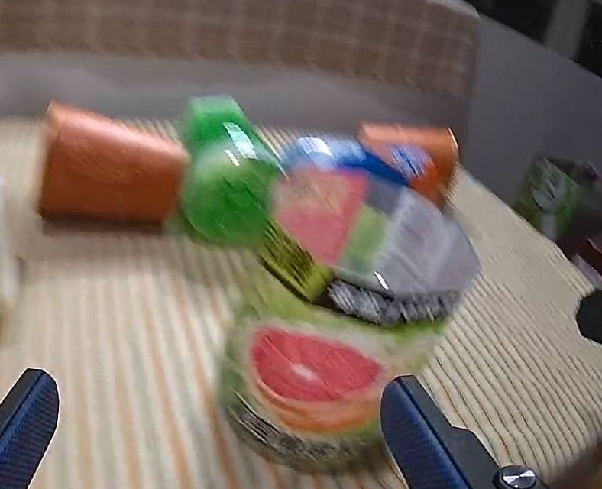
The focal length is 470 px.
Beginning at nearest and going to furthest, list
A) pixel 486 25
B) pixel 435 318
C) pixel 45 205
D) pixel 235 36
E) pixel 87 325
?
1. pixel 435 318
2. pixel 87 325
3. pixel 45 205
4. pixel 235 36
5. pixel 486 25

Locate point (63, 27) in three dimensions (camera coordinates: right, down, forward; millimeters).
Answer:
(-213, -208, 366)

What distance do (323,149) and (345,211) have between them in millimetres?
117

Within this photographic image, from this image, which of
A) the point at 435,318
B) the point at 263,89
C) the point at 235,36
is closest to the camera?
the point at 435,318

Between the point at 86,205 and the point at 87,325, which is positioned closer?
the point at 87,325

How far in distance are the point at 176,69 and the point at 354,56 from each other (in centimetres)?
20.9

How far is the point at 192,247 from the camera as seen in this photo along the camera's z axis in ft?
0.924

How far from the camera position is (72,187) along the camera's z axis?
239mm

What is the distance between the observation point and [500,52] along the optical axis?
61.2cm

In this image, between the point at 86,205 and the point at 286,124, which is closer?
the point at 86,205

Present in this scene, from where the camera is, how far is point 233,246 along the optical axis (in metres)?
0.292

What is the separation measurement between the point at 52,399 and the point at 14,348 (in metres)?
0.106

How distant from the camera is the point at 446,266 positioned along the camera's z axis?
17.2cm

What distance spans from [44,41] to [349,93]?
34.8 centimetres

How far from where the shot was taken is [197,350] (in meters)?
0.216

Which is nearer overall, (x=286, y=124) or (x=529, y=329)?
(x=529, y=329)

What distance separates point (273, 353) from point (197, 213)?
0.140 metres

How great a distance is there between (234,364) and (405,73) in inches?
19.46

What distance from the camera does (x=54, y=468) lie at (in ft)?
0.467

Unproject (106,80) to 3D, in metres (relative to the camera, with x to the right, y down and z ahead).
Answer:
(-0.187, -0.165, 0.418)

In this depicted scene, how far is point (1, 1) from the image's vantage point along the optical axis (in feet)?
1.055

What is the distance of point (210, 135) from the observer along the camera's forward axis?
300 mm

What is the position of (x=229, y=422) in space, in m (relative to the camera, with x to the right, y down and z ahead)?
(-0.028, 0.075, 0.187)
